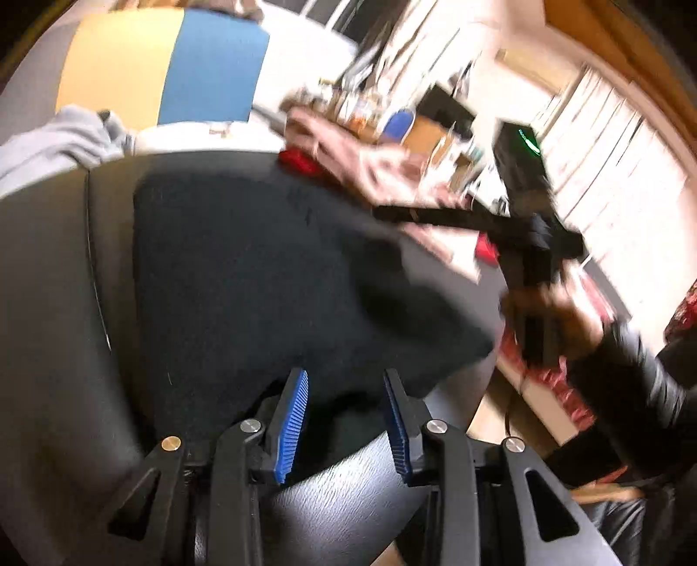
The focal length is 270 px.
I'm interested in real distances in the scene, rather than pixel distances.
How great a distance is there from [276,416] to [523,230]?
0.194 m

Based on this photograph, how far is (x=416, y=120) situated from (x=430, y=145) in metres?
0.246

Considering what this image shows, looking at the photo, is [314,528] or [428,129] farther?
[428,129]

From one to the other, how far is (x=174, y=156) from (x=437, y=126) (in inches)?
83.62

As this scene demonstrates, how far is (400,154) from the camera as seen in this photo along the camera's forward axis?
0.562m

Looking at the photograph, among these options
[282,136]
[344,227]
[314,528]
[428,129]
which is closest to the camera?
[314,528]

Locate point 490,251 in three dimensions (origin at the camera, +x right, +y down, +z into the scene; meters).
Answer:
(0.378, -0.132, 0.603)

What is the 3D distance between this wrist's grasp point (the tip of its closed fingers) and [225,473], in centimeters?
8.2

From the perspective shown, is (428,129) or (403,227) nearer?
(403,227)

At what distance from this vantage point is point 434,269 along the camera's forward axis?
41.0 cm

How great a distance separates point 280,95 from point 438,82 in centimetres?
152.1

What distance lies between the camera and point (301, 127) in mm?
406

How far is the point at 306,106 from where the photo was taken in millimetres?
1070

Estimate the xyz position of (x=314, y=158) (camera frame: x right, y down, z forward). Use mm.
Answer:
(-48, -246, 406)

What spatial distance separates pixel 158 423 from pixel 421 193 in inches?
21.94

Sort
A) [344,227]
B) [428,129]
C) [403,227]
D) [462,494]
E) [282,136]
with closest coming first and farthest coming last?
1. [462,494]
2. [344,227]
3. [403,227]
4. [282,136]
5. [428,129]

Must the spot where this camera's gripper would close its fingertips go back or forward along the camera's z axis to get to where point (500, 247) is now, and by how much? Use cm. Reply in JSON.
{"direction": "forward", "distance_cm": 4.7}

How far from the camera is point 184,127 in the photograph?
0.561 m

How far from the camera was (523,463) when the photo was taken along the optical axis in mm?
54

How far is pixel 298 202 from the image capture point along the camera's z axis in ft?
1.164

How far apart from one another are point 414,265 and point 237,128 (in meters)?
0.720

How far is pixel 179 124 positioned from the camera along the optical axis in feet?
1.898

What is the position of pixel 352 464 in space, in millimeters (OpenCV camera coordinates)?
(7, 112, 163)

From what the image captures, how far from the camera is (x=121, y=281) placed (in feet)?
0.537

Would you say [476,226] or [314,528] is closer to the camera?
[314,528]

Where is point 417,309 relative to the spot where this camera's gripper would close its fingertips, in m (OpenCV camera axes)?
(0.089, -0.027, 0.178)

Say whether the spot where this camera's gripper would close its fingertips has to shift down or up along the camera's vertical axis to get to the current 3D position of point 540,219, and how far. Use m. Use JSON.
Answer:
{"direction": "up", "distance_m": 0.097}
